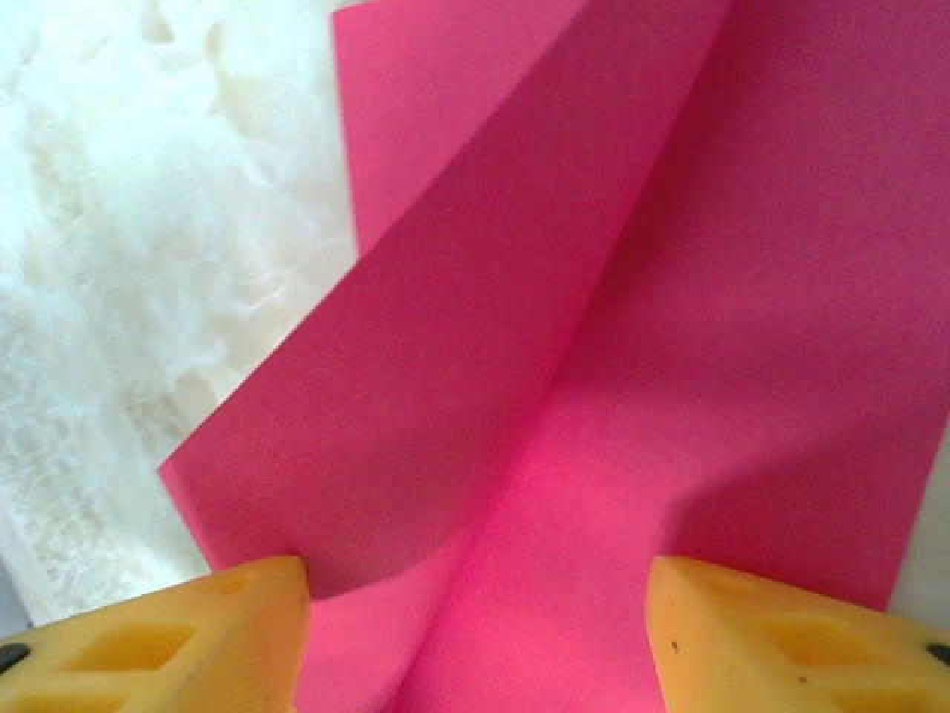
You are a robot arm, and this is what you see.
- Where do I need to move, side to side and up and down, to be pointing at the pink paper located at [739, 415]? Use a full sentence.
- In the wrist camera view, aligning the jaws with the pink paper located at [739, 415] takes a move of 3.5 cm to the right and 3.2 cm up.
- Give me the depth of the pink paper located at [739, 415]. Use a full sentence.
- From where the picture was taken, the pink paper located at [739, 415] is about 7.9 cm away.
